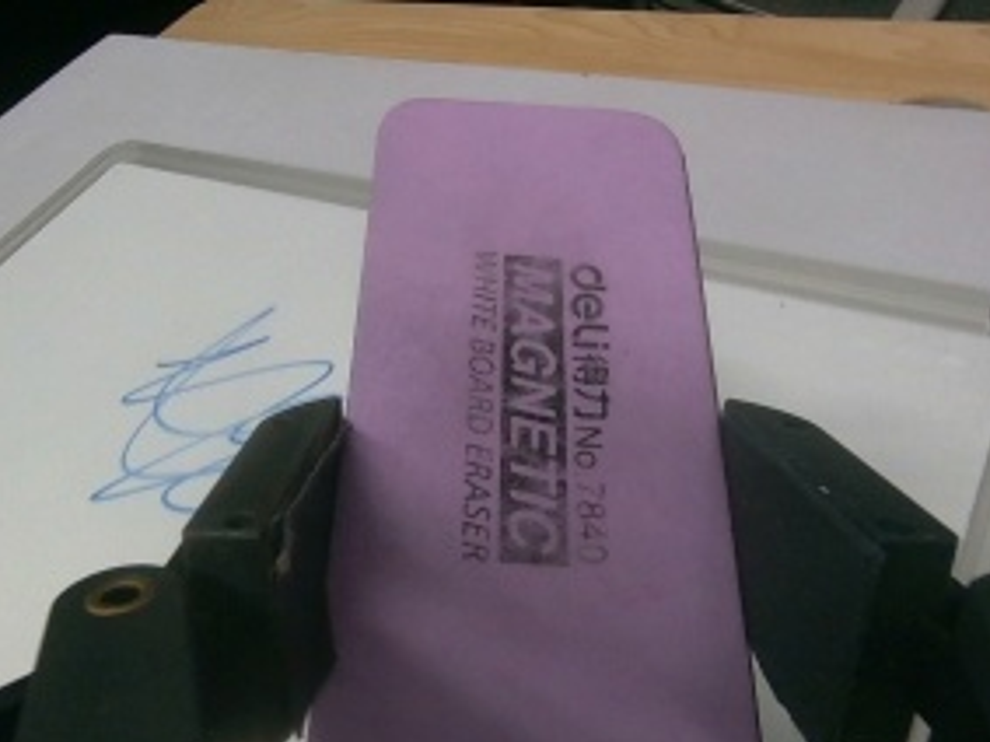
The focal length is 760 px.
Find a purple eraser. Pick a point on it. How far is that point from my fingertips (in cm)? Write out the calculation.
Where the fingertips would meet: at (513, 463), depth ≈ 11.2 cm
Purple eraser: at (533, 708), depth ≈ 7.6 cm
Ahead = object depth - fingertip depth = 7.6 - 11.2 = -3.6 cm
Right of the fingertips ≈ -0.1 cm
Down from the fingertips ≈ 2.2 cm
Distance = √(ahead² + right² + down²) = √((-3.6)² + (-0.1)² + 2.2²) = 4.2 cm
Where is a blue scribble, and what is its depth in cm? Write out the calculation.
Position in the image: (222, 390)
Edges: (112, 498), (267, 347)
Apparent size = √((267 - 112)² + (498 - 347)²) = 216 px
Actual size ≈ 7.8 cm
Depth = focal length · actual size / apparent size = 760 · 7.8 / 216 = 27.4 cm
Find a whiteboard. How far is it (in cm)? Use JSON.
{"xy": [8, 463], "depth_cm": 29.2}
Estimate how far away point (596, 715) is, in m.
0.076
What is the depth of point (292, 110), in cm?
41.9
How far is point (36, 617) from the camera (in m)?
0.243
